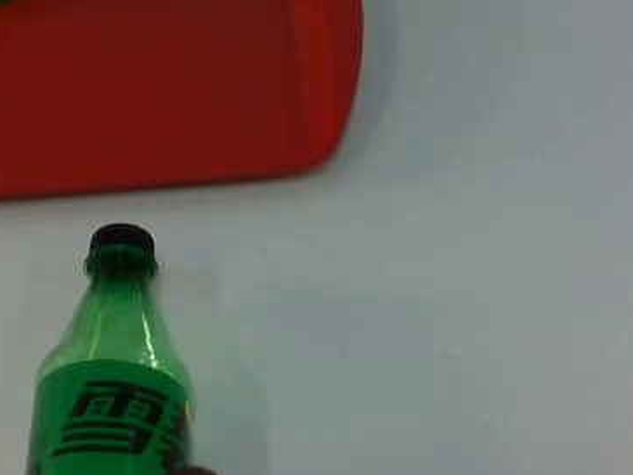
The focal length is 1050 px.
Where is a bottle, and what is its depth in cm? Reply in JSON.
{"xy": [111, 418], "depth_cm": 37.7}
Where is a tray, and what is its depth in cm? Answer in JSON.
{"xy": [176, 47], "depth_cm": 59.4}
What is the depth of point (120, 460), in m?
0.367
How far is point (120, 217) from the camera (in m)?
0.518
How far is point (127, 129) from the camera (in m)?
0.553
